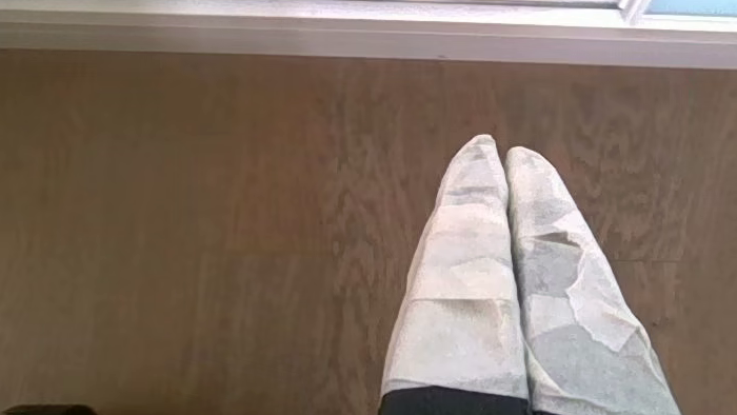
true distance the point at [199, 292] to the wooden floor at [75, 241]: 15 centimetres
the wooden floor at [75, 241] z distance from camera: 77 centimetres
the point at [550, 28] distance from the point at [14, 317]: 65 centimetres
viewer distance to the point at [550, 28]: 72 centimetres
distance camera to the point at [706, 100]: 75 centimetres
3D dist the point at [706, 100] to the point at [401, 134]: 36 centimetres
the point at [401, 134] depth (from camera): 77 centimetres
